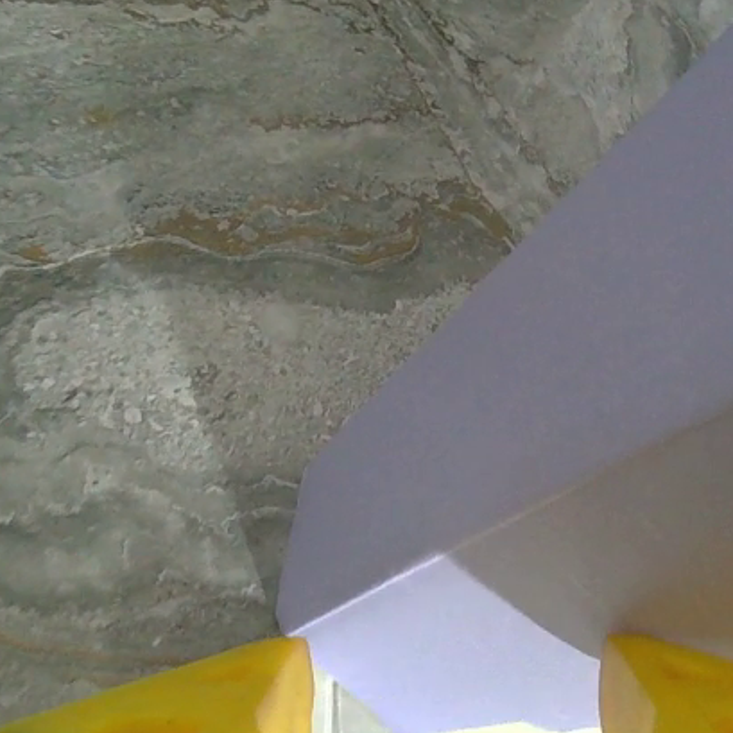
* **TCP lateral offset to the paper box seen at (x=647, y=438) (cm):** right by 1.8
